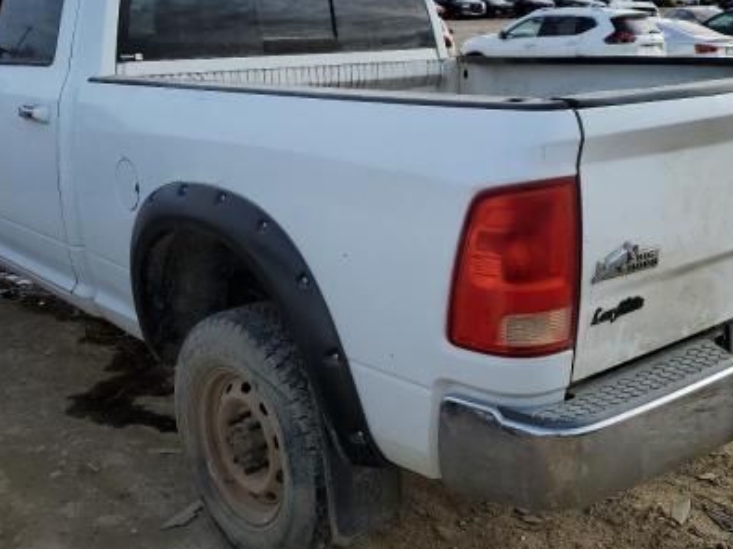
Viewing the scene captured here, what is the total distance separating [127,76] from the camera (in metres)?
3.39

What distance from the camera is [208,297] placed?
3.28 metres

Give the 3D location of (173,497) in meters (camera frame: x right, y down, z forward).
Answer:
(-0.70, 0.81, 3.48)

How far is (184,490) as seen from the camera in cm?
353

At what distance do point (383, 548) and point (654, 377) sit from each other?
1.27 meters

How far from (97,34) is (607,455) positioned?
2.46 meters

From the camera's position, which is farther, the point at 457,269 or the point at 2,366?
the point at 2,366

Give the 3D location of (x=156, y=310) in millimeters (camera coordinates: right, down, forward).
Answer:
(-733, 124, 3306)

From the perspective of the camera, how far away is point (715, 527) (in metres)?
3.15

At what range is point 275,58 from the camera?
399 centimetres

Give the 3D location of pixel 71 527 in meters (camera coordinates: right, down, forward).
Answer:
(-1.01, 0.87, 3.30)

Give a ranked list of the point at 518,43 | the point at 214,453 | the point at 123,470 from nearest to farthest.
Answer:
the point at 214,453 → the point at 123,470 → the point at 518,43

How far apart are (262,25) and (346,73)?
483mm

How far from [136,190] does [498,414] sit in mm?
1612

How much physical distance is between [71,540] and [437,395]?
5.44 ft

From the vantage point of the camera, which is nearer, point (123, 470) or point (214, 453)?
point (214, 453)

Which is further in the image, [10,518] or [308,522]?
[10,518]

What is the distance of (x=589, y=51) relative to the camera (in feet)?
53.5

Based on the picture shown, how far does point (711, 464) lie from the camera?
11.7ft

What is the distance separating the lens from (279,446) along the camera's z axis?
2.73m

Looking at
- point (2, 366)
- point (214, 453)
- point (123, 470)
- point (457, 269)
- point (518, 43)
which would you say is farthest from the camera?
point (518, 43)

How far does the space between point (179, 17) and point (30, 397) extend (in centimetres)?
188

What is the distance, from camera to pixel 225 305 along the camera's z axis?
10.7 ft
